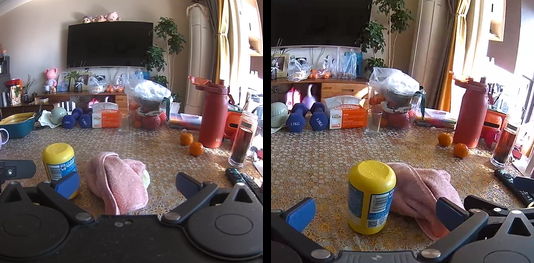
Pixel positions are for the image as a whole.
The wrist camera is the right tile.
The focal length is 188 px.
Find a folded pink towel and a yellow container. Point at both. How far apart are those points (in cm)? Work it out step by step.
Folded pink towel: pixel (422, 191), depth ≈ 27.2 cm
Yellow container: pixel (371, 196), depth ≈ 22.7 cm
Gap in the image plane ≈ 7.5 cm
Depth gap = 27.2 - 22.7 = 4.5 cm
Total distance = √(gap in the image plane² + depth gap²) = √(7.5² + 4.5²) = 8.7 cm
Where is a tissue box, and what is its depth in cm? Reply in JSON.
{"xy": [347, 114], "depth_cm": 61.3}
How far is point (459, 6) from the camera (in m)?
1.201
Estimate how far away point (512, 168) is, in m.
0.540
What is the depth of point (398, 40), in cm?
169.5
